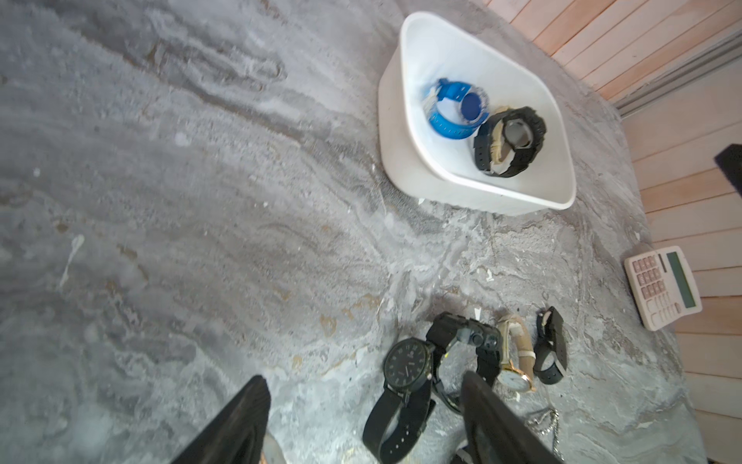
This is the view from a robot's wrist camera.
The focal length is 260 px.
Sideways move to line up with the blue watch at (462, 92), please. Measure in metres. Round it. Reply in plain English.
0.12 m to the right to line up with the blue watch at (462, 92).
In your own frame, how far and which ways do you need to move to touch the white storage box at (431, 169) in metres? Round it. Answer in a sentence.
Shift 0.05 m to the right, 0.04 m up and 0.14 m forward.
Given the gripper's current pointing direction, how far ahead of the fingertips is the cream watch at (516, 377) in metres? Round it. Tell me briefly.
About 0.10 m along the axis.
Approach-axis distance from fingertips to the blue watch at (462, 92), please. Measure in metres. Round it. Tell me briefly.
About 0.28 m, forward only.
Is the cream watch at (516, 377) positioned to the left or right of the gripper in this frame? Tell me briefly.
Hmm, right.
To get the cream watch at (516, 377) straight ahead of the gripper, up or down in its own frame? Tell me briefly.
Move down.
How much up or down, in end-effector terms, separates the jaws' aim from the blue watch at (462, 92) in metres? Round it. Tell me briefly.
Estimate: 0.09 m up.
